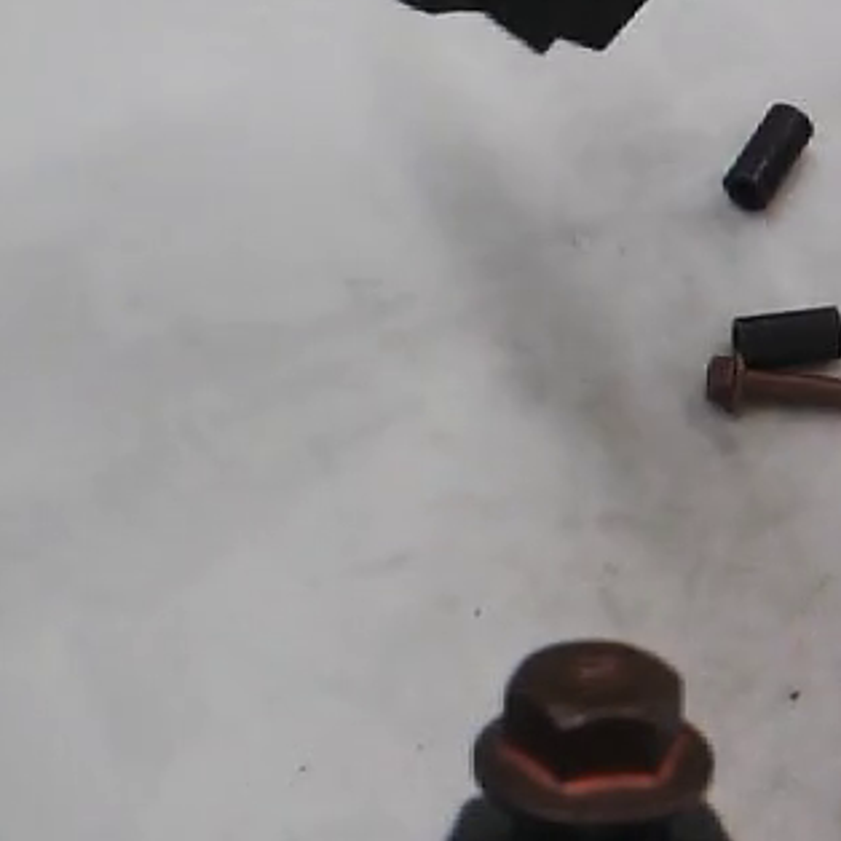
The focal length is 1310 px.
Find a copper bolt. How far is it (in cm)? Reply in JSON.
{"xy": [732, 381], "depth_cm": 41.2}
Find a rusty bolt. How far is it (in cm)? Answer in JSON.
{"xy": [587, 748], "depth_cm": 10.2}
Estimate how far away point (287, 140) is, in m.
0.460
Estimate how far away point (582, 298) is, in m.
0.440
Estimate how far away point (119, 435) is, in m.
0.420
